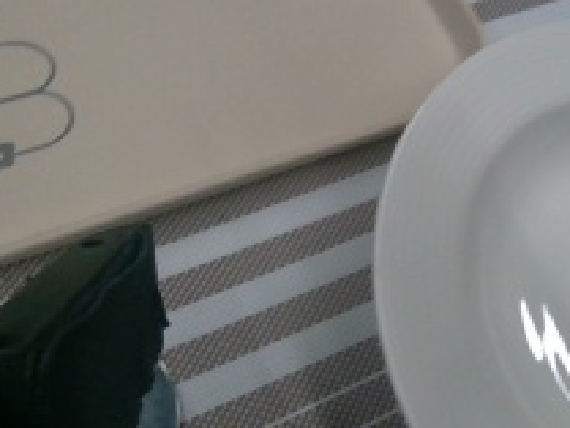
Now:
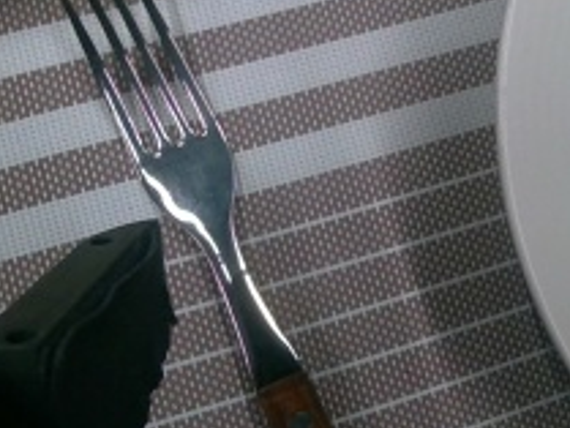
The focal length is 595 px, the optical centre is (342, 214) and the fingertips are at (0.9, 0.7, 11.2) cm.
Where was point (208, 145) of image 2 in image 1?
[153, 382]
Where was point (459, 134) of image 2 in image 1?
[362, 341]
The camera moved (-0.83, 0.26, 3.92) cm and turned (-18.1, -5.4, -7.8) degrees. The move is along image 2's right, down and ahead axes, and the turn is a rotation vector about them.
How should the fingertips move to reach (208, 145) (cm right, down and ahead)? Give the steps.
In image 1: (153, 382)
Lens distortion: small
With the camera's turn undone = (153, 382) rotated by (18.1, 5.4, 7.8) degrees = (211, 167)
Shift in y = 167 − 145 = 22 px
Pixels from centre = 167 − 214 = -47 px
Depth = (focal length × move down − pixels from centre × move ahead) / shift = (595 × 0.26 − (-47) × 3.92) / 22 = (154.7 − (-184.24)) / 22 = 338.94 / 22 = 15.4 cm
Right of the camera = (x − centre x) × depth / focal length = (208 − 342) × 15.4 / 595 = -3.5 cm
Down from the camera = (y − centre y) × depth / focal length = (145 − 214) × 15.4 / 595 = -1.8 cm
From the fingertips = (right, down, depth) − fingertips = (-3.5, -1.8, 15.4) − (0.9, 0.7, 11.2) = (-4.4, -2.5, 4.2) cm
Between the fingers? no
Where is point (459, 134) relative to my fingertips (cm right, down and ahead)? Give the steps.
In image 1: (362, 341)
Lens distortion: small
With the camera's turn undone = (362, 341) rotated by (18.1, 5.4, 7.8) degrees = (413, 157)
Shift in x = 413 − 459 = -46 px
Pixels from centre = 413 − 342 = 71 px
Depth = (focal length × move right − pixels from centre × move ahead) / shift = (595 × (-0.83) − 71 × 3.92) / (-46) = (-493.85 − 278.32) / (-46) = -772.17 / (-46) = 16.8 cm
Right of the camera = (x − centre x) × depth / focal length = (459 − 342) × 16.8 / 595 = 3.3 cm
Down from the camera = (y − centre y) × depth / focal length = (134 − 214) × 16.8 / 595 = -2.3 cm
From the fingertips = (right, down, depth) − fingertips = (3.3, -2.3, 16.8) − (0.9, 0.7, 11.2) = (2.4, -3.0, 5.6) cm
Between the fingers? no
